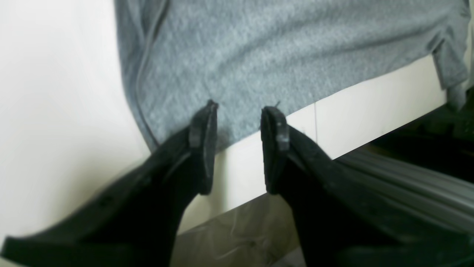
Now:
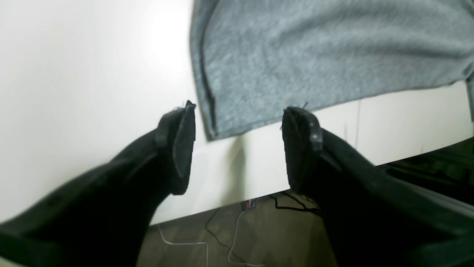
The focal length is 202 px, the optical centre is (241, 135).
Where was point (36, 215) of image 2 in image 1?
on the gripper
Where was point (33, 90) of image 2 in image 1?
out of view
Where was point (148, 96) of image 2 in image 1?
[96, 154]
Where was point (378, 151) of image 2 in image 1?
[339, 144]
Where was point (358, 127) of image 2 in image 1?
[316, 127]
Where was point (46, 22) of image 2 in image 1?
out of view
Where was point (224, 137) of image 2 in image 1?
hidden
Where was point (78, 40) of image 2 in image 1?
[11, 120]
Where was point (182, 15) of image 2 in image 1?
[113, 70]
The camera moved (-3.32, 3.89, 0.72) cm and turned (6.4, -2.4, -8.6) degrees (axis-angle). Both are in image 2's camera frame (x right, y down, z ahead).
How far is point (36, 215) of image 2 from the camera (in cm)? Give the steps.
Same point in image 1: it moves with the camera, so can't triangulate
Estimated depth ~ 4.5 cm
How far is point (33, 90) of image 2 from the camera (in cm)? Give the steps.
Same point in image 1: out of view, so can't triangulate
Estimated depth ~ 10.9 cm
